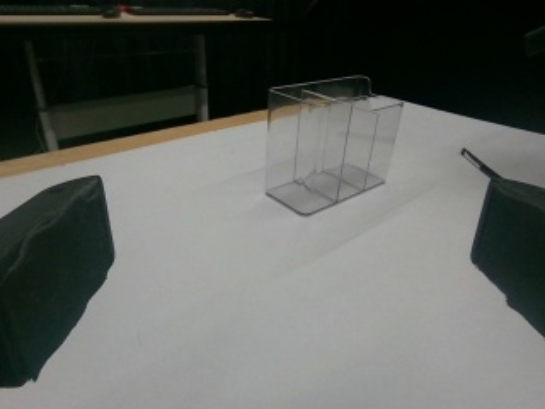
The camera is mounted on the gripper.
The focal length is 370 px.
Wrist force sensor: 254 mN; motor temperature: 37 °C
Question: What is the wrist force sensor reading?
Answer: 254 mN

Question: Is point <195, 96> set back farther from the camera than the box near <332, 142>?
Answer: yes

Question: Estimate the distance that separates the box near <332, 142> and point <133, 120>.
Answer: 163.6 cm

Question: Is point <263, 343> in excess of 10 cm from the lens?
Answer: yes

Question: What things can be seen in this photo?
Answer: A clear plastic container with dividers, a thin dark object, a white-topped table, another table in the background and two dark gripper fingers.

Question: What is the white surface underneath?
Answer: The clear divided container

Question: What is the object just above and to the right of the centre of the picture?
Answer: A clear plastic organizer

